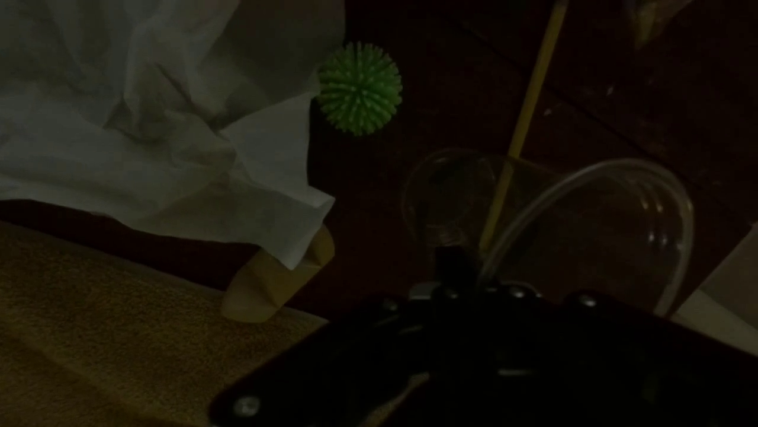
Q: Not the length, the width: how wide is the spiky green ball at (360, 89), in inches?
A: 1.5 in, roughly.
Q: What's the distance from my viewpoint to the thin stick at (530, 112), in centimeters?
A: Its depth is about 23.9 cm.
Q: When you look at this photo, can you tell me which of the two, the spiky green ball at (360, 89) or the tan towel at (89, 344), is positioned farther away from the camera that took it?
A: I think the tan towel.
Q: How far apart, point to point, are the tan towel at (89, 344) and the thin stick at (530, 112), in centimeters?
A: 26.7 cm
